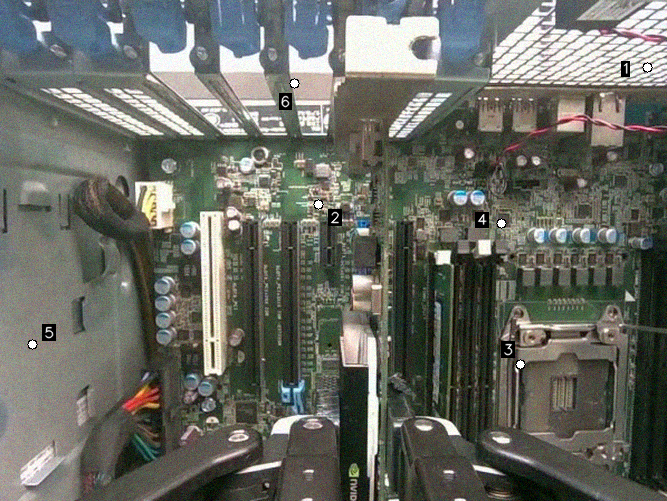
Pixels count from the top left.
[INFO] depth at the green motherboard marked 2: 9 inches
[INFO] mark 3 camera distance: 10 inches
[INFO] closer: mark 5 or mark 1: mark 5
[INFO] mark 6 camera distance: 6 inches
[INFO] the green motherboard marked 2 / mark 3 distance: 6 inches
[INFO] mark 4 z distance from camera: 10 inches
